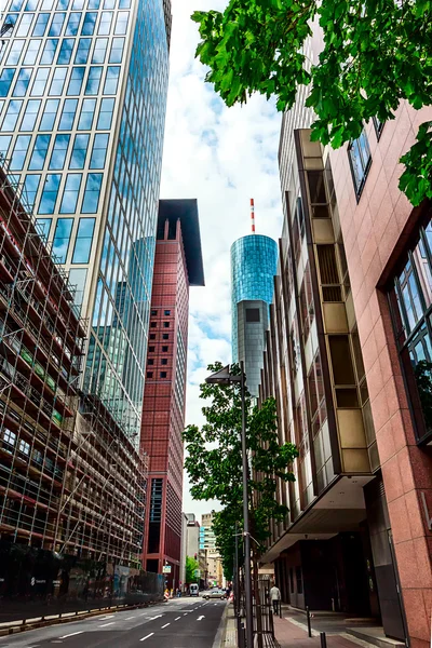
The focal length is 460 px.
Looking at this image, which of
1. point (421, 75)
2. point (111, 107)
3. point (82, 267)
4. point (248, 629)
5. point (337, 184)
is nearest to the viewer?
point (421, 75)

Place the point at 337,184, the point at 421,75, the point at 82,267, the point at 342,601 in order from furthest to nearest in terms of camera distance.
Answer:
the point at 82,267, the point at 342,601, the point at 337,184, the point at 421,75

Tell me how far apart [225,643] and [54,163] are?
1676 inches

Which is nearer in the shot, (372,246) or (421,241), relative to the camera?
(421,241)

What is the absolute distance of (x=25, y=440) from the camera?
2661 centimetres

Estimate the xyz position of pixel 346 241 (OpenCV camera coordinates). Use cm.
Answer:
(449, -285, 1598)

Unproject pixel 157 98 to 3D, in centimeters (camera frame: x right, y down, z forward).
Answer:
(-890, -3405, 7006)

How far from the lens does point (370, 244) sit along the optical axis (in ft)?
44.1

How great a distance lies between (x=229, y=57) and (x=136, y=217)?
52.8 m

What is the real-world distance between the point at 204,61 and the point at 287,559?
39542 mm

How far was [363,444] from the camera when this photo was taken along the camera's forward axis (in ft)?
49.7

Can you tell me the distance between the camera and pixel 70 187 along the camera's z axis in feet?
141

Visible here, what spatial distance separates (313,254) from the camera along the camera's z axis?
18312 millimetres

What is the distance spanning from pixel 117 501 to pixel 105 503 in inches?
182

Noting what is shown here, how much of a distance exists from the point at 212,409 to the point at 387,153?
34.3 ft

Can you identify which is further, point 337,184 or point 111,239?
point 111,239

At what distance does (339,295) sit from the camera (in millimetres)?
17625

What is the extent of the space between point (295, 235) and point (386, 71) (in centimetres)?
1781

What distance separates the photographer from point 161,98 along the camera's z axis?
74250 millimetres

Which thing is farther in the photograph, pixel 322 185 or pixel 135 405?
pixel 135 405

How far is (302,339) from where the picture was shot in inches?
818

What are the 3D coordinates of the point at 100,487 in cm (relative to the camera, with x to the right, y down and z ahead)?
(-965, 1373, 3888)

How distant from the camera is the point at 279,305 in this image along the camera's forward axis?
2927 centimetres
